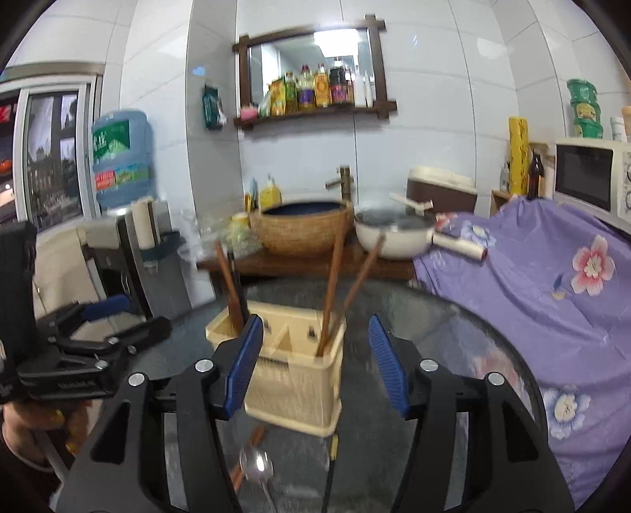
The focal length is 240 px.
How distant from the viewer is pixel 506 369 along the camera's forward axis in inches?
11.30

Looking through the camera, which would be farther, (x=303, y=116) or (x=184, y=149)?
(x=303, y=116)

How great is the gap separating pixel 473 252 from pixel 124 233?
1.13 metres

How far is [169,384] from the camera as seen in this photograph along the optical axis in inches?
2.63

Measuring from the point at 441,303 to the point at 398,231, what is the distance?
259 mm

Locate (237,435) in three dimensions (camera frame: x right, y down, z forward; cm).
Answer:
(-10.7, 25.0, 25.3)

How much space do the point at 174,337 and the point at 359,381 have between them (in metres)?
0.40

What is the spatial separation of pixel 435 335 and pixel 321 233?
49.0 centimetres

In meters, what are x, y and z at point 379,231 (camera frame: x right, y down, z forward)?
(0.194, -0.070, 0.708)

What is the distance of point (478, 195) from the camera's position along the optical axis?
97.4 cm

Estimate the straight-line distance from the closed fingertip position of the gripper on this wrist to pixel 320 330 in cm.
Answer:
14.6

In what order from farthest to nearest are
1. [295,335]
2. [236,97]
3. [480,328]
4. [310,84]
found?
[236,97], [310,84], [480,328], [295,335]

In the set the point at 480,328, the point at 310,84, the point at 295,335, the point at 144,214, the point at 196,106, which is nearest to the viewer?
the point at 295,335

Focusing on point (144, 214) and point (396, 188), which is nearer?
point (144, 214)

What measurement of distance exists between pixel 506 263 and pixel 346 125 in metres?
0.88

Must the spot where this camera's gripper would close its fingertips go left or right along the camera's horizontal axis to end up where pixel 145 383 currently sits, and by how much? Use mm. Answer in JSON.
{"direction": "left", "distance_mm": 59}

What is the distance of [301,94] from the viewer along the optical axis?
907mm

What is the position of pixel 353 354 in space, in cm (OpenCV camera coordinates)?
(6.8, 17.8, 40.5)

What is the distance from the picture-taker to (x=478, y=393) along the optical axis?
0.06 metres

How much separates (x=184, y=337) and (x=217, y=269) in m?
0.43

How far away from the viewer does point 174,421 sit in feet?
0.85

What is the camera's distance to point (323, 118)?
1.01 m

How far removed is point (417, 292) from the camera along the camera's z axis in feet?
1.90

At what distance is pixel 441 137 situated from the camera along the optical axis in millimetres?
923

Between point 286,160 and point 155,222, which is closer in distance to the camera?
point 155,222

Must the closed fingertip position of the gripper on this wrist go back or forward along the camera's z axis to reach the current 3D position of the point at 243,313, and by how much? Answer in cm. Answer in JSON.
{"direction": "forward", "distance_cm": 15.1}

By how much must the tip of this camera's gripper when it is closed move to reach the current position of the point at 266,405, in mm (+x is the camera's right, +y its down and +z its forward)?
(-64, 158, 135)
